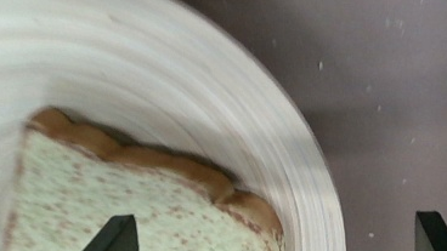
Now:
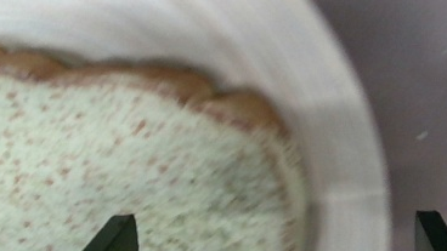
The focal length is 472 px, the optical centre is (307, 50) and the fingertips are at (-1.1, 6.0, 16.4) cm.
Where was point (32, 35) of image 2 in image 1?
[96, 114]
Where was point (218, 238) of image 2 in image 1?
out of view
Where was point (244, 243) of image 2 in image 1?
out of view
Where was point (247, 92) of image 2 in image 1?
[257, 196]
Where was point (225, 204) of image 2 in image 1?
out of view
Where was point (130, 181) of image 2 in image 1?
[155, 244]
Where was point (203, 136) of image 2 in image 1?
[222, 227]
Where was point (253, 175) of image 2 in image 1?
out of view
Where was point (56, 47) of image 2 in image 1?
[113, 126]
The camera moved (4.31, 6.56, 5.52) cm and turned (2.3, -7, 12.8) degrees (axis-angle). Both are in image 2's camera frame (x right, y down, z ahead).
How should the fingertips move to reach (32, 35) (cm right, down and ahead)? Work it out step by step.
Match in image 1: (96, 114)
Lens distortion: small
Without the rotation = (96, 114) rotated by (-2.3, 7, -12.8) degrees = (181, 168)
Parallax in x = 181 - 32 = 149 px
Pixels from centre = 181 - 307 = -126 px
Depth = (focal length × move right - pixels from centre × move ahead) / parallax = (472 × 4.31 - (-126) × 5.52) / 149 = (2034.32 - (-695.52)) / 149 = 2729.84 / 149 = 18.3 cm
Right of the camera = (x - centre x) × depth / focal length = (32 - 307) × 18.3 / 472 = -10.7 cm
Down from the camera = (y - centre y) × depth / focal length = (35 - 50) × 18.3 / 472 = -0.6 cm
Offset = (right, down, depth) - fingertips = (-10.7, -0.6, 18.3) - (-1.1, 6.0, 16.4) = (-9.6, -6.6, 1.9) cm
Between the fingers? no
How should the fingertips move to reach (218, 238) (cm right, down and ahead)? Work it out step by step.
Match in image 1: out of view, so can't triangulate
Depth by eye ≈ 17.0 cm
Right of the camera = (x - centre x) × depth / focal length = (218 - 307) × 17.0 / 472 = -3.2 cm
Down from the camera = (y - centre y) × depth / focal length = (238 - 50) × 17.0 / 472 = 6.8 cm
Offset = (right, down, depth) - fingertips = (-3.2, 6.8, 17.0) - (-1.1, 6.0, 16.4) = (-2.1, 0.8, 0.6) cm
Between the fingers? maybe
